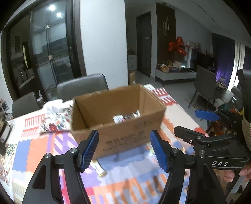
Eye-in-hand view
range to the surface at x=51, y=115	35.2 cm
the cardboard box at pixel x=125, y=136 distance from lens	23.2 cm
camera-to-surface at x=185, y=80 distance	246.8 cm
